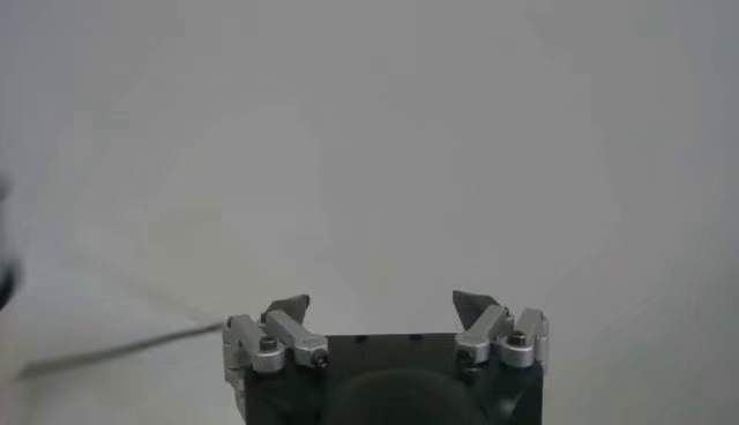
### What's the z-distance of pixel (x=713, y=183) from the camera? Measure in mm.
347mm

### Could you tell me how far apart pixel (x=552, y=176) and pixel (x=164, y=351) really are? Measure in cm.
48.7cm

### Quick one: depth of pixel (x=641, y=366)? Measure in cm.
38.7cm

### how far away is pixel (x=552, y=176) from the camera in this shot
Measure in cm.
36.1cm

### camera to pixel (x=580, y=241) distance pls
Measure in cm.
37.0cm

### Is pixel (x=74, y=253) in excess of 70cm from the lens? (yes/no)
no

